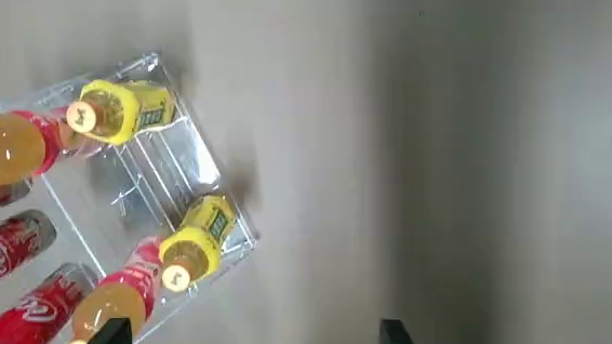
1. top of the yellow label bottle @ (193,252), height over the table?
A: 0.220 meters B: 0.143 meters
A
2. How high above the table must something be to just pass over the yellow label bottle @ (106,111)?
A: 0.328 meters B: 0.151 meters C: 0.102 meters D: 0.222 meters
D
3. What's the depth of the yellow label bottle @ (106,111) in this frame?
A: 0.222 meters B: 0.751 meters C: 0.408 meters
C
